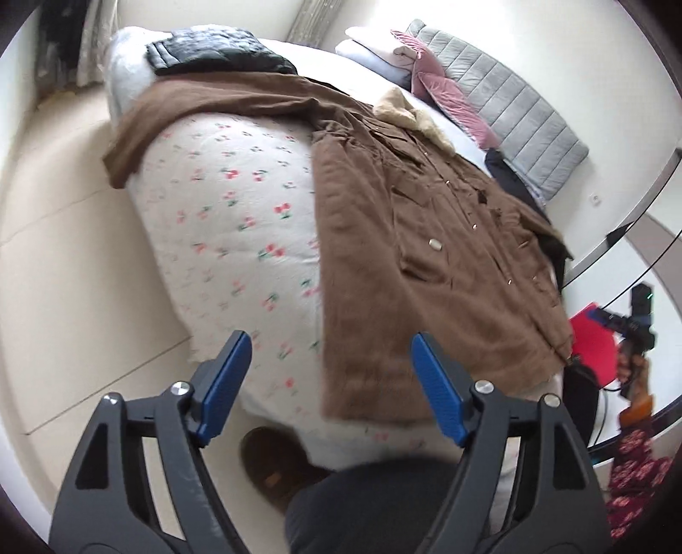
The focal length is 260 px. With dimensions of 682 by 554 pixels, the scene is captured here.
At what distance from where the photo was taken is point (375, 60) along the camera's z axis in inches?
52.45

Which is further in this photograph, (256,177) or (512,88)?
(512,88)

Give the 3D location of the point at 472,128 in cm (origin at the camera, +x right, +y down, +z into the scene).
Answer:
(83.2, -84.3, 123.5)

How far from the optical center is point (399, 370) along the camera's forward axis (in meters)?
0.167

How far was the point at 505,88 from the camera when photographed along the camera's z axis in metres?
1.204

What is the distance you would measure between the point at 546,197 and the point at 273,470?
2022 millimetres

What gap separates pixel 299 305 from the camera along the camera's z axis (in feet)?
0.601

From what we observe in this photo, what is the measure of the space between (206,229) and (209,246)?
0.016 metres

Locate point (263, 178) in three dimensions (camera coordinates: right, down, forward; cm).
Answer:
(-6.1, -8.2, 22.0)

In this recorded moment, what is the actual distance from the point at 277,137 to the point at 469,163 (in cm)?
51.7

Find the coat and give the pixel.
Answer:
(426,264)

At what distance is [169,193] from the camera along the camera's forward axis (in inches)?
9.06

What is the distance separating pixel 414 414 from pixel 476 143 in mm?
1543

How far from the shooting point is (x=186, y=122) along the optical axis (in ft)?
0.797

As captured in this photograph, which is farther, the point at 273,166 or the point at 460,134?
the point at 460,134

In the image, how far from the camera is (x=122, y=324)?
484 mm

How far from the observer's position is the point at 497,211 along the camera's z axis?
456 mm
